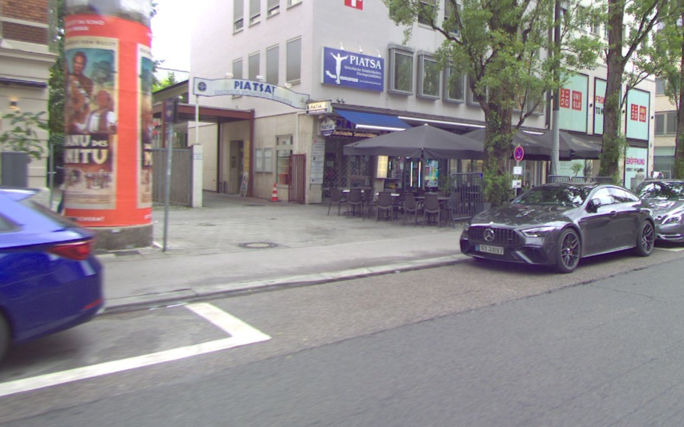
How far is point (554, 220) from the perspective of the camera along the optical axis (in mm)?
7711

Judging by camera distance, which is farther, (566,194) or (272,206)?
(272,206)

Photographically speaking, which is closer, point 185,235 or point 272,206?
point 185,235

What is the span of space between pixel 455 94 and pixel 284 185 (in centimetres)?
952

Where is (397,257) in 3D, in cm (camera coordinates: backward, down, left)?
(-902, 74, -99)

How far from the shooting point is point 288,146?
21.0 meters

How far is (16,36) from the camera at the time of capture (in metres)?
14.2

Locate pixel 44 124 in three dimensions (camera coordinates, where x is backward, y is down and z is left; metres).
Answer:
(-9.68, -1.55, 5.33)

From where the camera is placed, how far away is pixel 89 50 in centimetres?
885

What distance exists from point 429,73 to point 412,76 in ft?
6.43

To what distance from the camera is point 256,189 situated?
23534 millimetres

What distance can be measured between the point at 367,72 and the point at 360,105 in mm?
2409

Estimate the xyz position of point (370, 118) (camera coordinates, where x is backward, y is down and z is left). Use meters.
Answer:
(-18.10, -3.28, -1.02)

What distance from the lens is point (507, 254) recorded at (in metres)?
8.13

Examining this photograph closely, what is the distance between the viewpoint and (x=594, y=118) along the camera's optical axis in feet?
103

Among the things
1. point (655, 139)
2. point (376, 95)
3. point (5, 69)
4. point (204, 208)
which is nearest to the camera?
point (5, 69)

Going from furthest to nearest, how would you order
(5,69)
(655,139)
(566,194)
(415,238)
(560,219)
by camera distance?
(655,139), (5,69), (415,238), (566,194), (560,219)

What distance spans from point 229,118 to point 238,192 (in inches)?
136

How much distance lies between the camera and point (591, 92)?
30976mm

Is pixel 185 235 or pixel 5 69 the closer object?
pixel 185 235

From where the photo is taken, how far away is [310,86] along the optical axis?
19440mm

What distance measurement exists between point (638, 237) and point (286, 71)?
1533cm

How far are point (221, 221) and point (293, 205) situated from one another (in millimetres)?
5356
